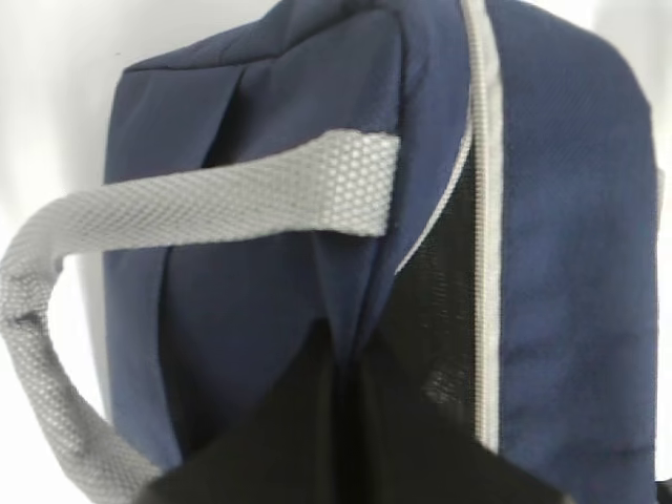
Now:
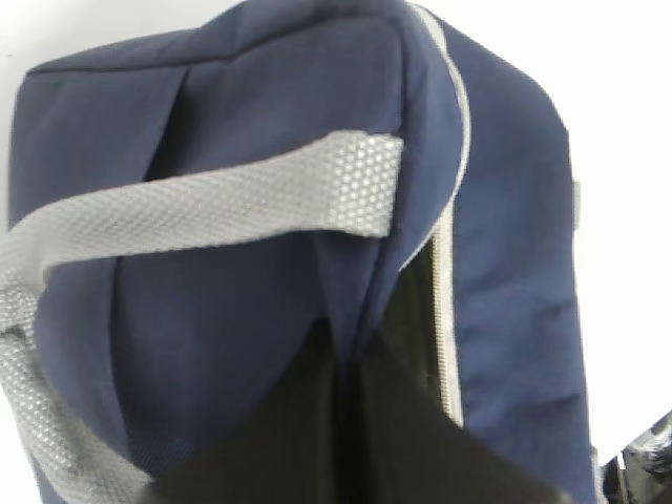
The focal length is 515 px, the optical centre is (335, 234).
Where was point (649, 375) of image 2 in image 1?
out of view
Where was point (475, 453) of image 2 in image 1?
on the gripper
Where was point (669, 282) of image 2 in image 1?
out of view
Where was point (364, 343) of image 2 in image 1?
on the gripper
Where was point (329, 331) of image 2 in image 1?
on the gripper
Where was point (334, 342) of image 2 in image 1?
on the gripper
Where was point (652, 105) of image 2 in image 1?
out of view
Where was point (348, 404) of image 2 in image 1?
on the gripper
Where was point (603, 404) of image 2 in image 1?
out of view
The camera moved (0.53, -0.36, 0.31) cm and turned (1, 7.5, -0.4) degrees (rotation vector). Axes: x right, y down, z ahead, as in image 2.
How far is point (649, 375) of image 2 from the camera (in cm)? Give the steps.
Match in image 1: out of view, so can't triangulate
Depth: about 58.5 cm
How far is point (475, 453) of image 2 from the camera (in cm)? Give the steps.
Match in image 1: it moves with the camera, so can't triangulate
Depth: about 6.8 cm
